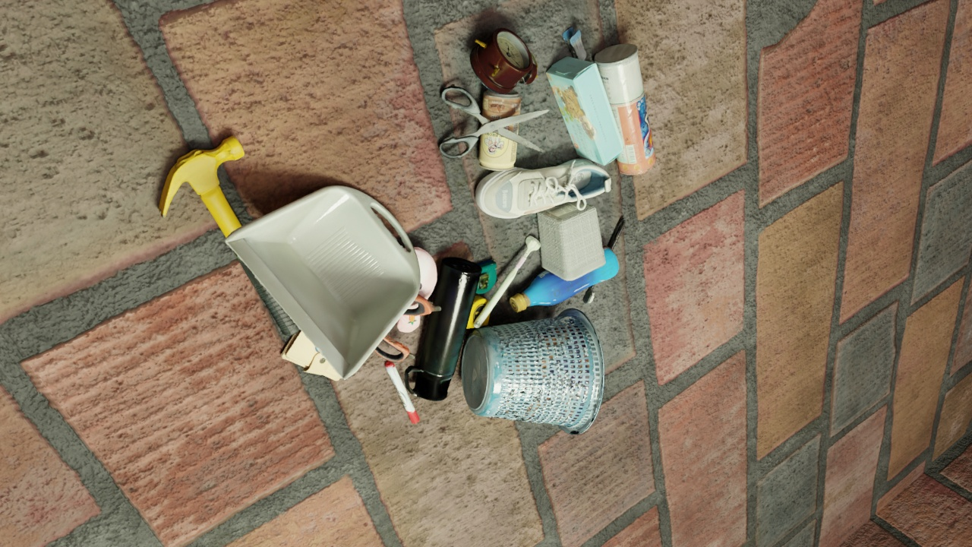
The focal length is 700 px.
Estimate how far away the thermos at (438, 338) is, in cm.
116.5
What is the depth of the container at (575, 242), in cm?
122.3
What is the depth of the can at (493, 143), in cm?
107.6
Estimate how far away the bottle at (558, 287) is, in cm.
127.2
